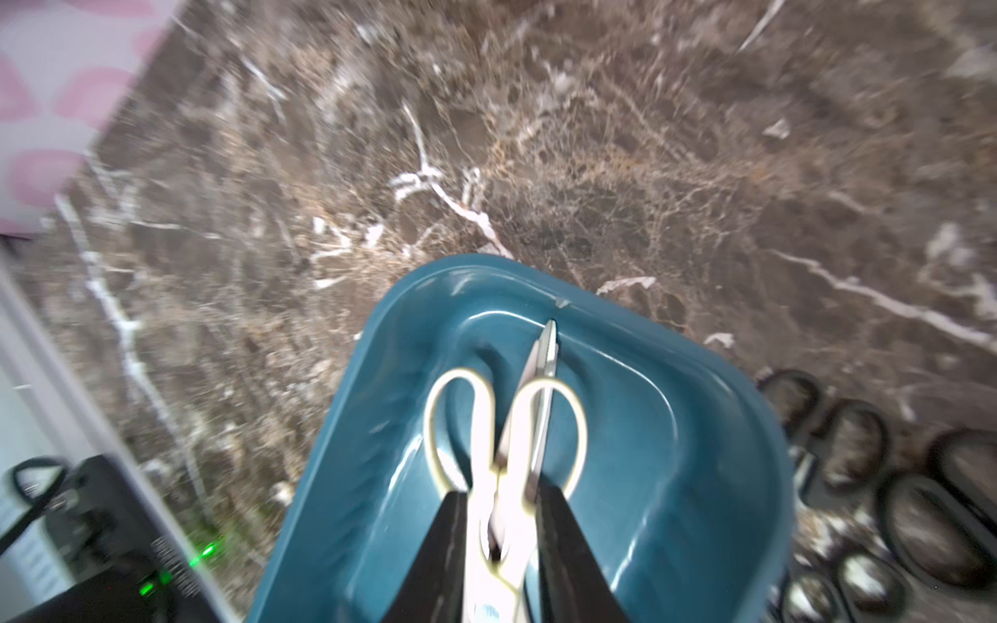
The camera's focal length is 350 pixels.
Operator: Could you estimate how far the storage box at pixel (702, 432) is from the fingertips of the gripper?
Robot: 11.5 centimetres
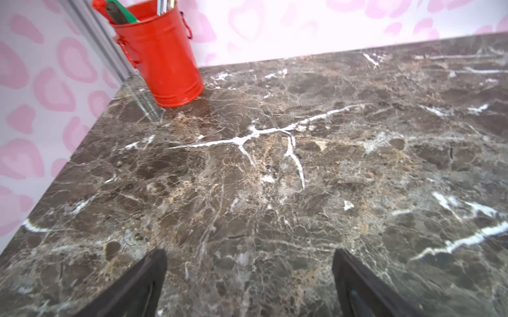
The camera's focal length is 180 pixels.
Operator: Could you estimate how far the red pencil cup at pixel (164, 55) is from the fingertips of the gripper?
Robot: 26.4 centimetres
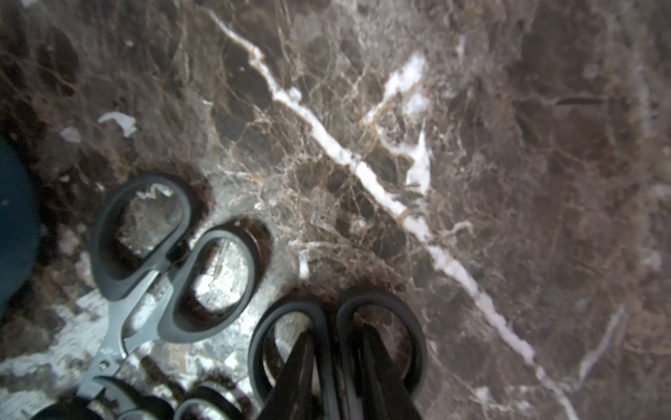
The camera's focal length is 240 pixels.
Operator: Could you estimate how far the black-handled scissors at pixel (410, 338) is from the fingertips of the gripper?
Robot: 3.2 centimetres
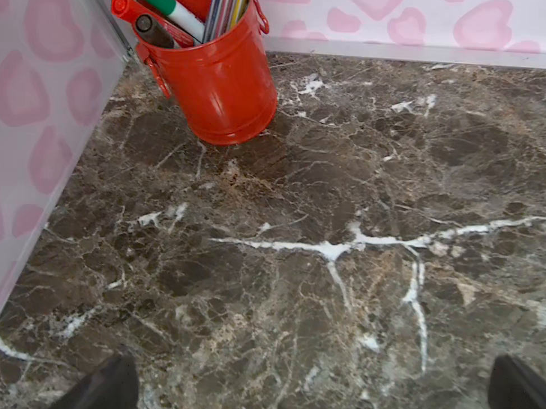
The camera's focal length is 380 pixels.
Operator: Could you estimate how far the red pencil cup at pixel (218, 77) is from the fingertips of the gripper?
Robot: 23.7 centimetres
